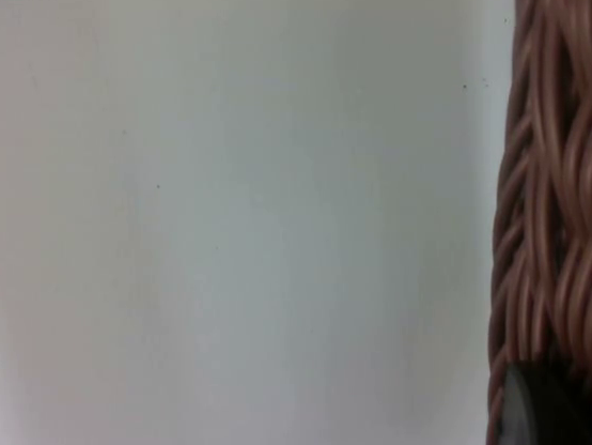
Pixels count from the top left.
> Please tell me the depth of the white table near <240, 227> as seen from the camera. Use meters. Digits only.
0.252
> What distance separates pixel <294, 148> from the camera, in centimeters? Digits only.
25.8
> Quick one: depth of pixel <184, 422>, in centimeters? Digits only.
25.1
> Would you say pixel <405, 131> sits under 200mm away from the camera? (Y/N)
N
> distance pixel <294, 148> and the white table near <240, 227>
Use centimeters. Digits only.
3.8
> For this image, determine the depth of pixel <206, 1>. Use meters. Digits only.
0.237
